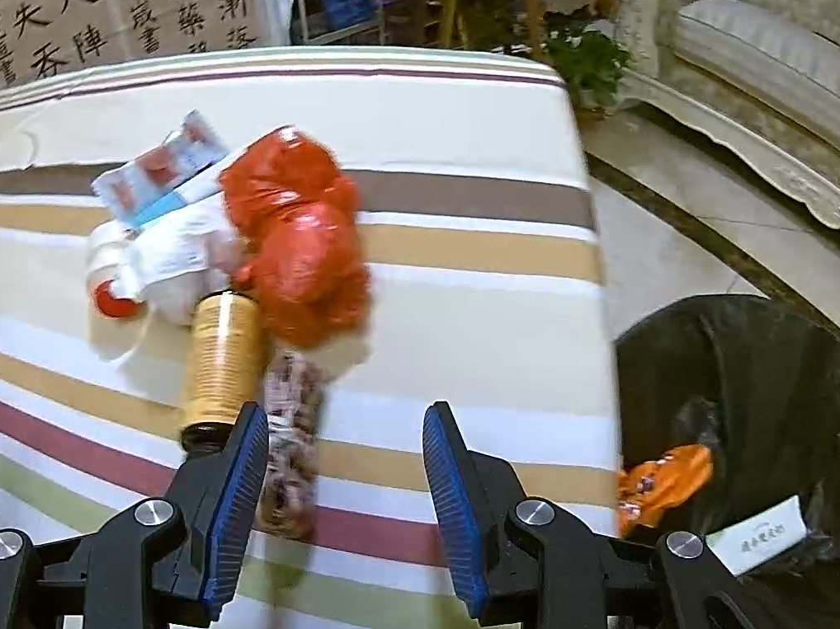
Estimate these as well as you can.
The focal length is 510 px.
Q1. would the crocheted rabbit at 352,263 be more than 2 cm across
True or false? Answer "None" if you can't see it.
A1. None

